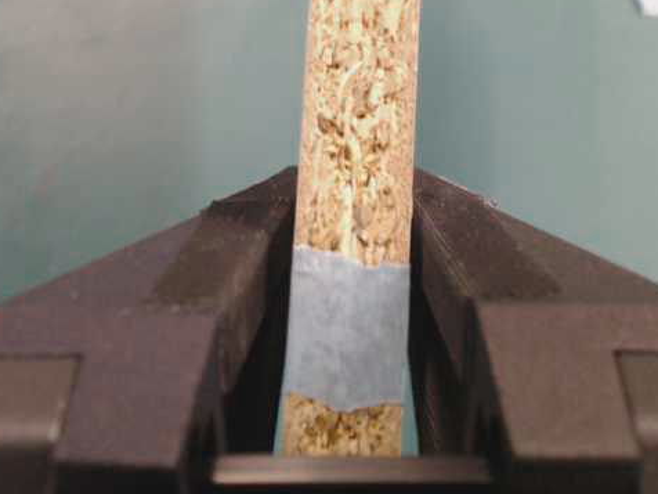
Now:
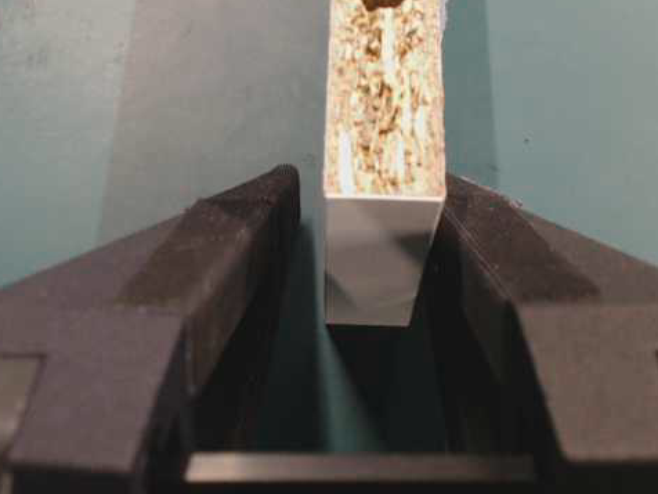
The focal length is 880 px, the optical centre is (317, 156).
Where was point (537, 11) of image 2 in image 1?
hidden
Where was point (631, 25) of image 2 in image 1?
hidden
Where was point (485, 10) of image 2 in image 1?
hidden
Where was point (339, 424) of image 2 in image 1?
out of view
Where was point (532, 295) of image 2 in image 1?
on the gripper
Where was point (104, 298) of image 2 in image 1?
on the gripper
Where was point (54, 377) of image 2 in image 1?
on the gripper
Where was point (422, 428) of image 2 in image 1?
out of view
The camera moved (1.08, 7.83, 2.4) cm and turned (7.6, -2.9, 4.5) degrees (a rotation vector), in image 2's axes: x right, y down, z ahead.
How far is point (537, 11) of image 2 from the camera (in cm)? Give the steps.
Match in image 1: hidden, so can't triangulate
Depth by eye ≈ 17.9 cm
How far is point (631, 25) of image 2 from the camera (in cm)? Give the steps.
Match in image 1: hidden, so can't triangulate
Depth by eye ≈ 17.7 cm
